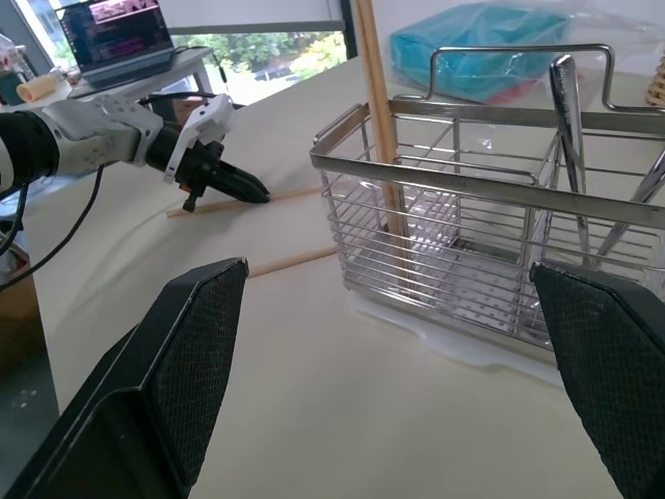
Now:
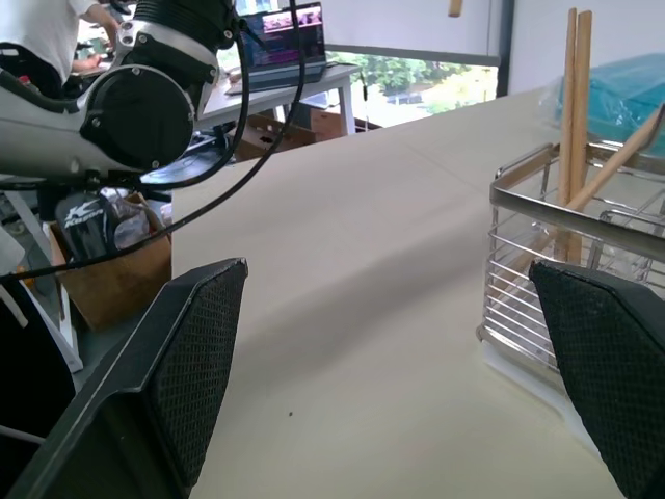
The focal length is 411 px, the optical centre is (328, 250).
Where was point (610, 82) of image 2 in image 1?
[427, 35]
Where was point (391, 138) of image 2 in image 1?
[249, 117]
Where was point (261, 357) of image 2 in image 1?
hidden
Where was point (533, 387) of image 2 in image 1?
[394, 318]
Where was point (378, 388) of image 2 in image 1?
[264, 358]
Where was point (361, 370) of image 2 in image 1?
[246, 347]
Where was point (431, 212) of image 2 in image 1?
[294, 183]
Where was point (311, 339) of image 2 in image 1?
hidden
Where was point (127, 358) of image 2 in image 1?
on the gripper
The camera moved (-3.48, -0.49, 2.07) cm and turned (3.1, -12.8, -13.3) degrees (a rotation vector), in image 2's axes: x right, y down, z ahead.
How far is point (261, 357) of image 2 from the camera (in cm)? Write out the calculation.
Same point in image 1: hidden, so can't triangulate
Estimated depth: about 32.9 cm
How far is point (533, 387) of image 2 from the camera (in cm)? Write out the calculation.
Same point in image 1: (394, 318)
Lens distortion: small
Corrected for the turn = (394, 318) rotated by (-3.1, 12.8, 13.3) degrees = (472, 371)
Shift in x = 472 - 533 = -61 px
Pixels from centre = 472 - 328 = 144 px
Depth = (focal length * move right - pixels from centre * move ahead) / shift = (411 * (-3.48) - 144 * 2.07) / (-61) = (-1430.28 - 298.08) / (-61) = -1728.36 / (-61) = 28.3 cm
